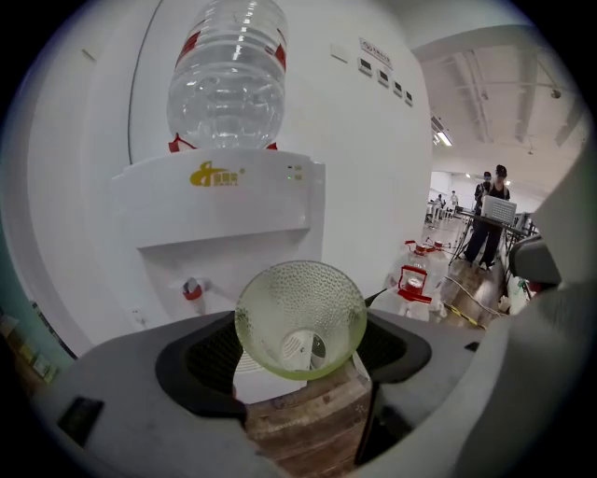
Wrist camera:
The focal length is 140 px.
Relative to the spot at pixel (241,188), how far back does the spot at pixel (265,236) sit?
around 57 millimeters
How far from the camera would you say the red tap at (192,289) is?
around 159 millimeters
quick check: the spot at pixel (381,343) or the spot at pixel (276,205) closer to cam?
the spot at pixel (381,343)
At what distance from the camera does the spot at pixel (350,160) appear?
around 532 millimeters
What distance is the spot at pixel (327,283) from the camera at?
around 102 millimeters
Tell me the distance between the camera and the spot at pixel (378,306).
around 490 millimeters
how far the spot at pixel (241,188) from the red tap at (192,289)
around 151 millimeters
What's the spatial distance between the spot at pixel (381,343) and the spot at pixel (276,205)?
around 175 millimeters
